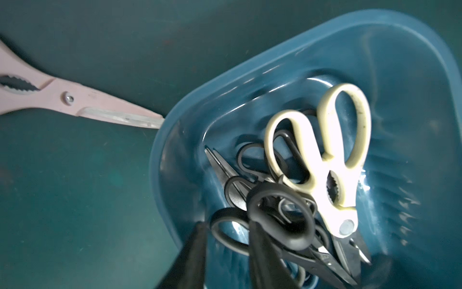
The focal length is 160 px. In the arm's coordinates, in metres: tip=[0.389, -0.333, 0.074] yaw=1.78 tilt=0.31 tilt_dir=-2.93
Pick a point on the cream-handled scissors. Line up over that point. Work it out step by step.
Cream-handled scissors: pixel (337, 212)
Spot straight below the gripper: (229, 192)
Offset right in the picture ≈ 0.089 m
Offset up in the picture ≈ -0.010 m
Picture right, in the arm's axes = (cos(yaw), sin(yaw)) = (cos(1.78), sin(1.78)) = (-0.208, 0.978)
Picture up, in the arm's axes = (-sin(yaw), cos(yaw)) = (-0.978, -0.208)
Move = offset right × picture right + offset up × picture up = 0.089 × (-0.208, 0.978) + (-0.010) × (-0.978, -0.208) = (-0.009, 0.089) m
Goal = tip + move = (0.389, -0.333) + (-0.009, 0.089) = (0.380, -0.244) m
Distance to move = √((-0.009)² + 0.089²) = 0.089 m
Already lined up (within 0.02 m)? 0.089 ≥ 0.02, so no
